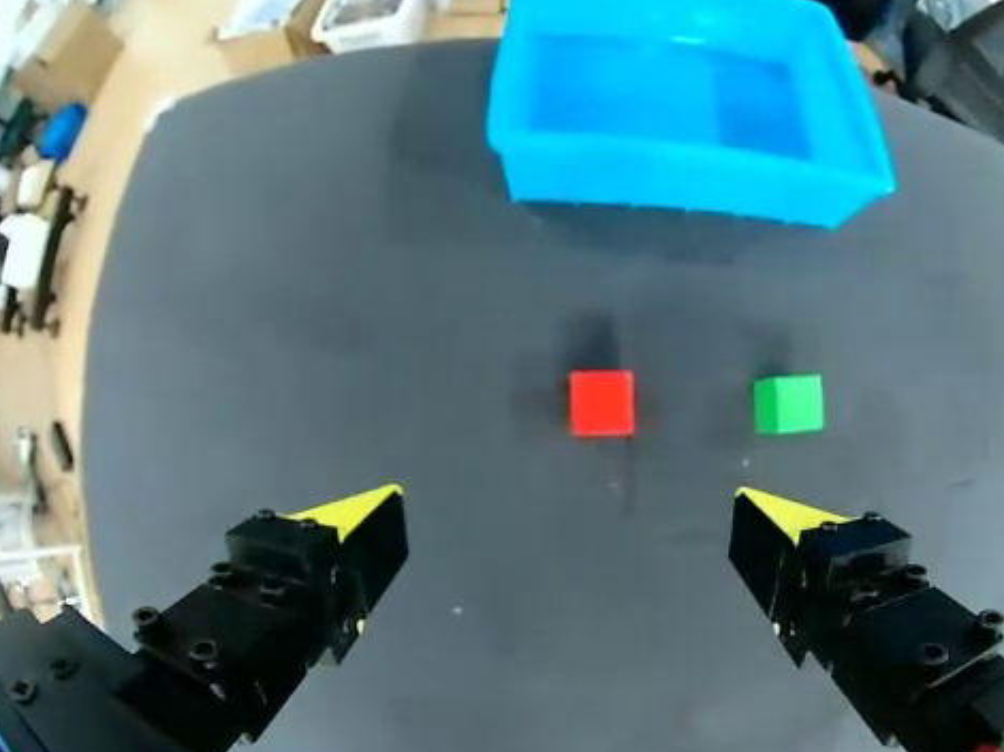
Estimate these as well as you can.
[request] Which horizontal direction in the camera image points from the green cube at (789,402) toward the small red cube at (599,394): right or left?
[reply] left
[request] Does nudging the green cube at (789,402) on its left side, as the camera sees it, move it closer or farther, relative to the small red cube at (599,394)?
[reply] farther
